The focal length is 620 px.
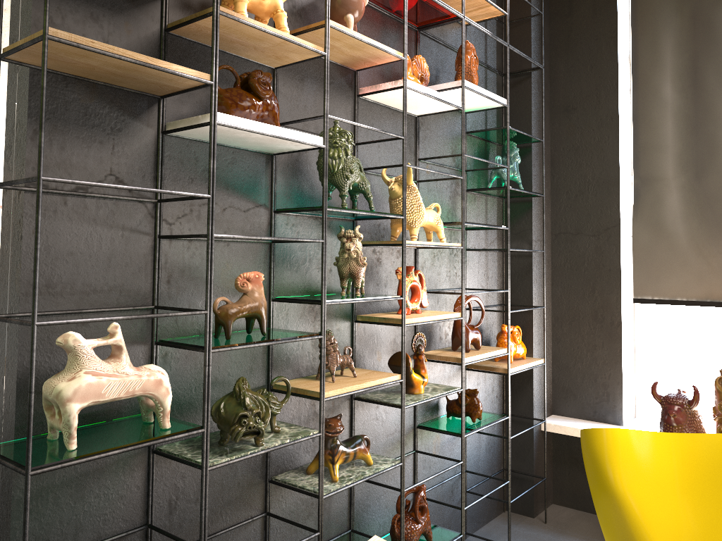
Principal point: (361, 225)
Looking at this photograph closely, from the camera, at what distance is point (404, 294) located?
259 centimetres

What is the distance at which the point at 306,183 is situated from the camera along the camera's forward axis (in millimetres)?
2538

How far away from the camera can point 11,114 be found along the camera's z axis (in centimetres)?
172

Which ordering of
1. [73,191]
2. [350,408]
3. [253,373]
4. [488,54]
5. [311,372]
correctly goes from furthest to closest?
[488,54] > [350,408] > [311,372] > [253,373] > [73,191]

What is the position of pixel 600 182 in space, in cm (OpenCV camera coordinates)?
(150, -27, 390)

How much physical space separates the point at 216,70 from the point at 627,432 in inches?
80.0

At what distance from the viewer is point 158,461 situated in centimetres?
197

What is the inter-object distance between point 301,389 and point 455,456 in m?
1.51

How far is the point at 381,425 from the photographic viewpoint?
9.47 feet

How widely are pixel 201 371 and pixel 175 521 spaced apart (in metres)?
0.48

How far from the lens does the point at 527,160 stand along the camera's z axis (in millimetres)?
3899

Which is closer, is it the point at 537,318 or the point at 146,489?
the point at 146,489

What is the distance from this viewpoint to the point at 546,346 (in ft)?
13.0

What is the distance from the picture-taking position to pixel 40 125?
57.0 inches

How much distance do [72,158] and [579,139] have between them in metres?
3.16

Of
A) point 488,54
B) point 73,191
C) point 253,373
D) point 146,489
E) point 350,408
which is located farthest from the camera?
point 488,54

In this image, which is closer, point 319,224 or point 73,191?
point 73,191

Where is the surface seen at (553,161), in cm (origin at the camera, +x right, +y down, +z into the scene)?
(126, -42, 410)

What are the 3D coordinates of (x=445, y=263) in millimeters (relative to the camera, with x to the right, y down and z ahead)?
(456, 208, 3377)

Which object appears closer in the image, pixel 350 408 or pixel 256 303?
pixel 256 303

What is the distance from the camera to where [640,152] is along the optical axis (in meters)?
3.77

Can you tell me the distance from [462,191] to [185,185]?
141 cm

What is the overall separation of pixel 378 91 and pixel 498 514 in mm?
2676
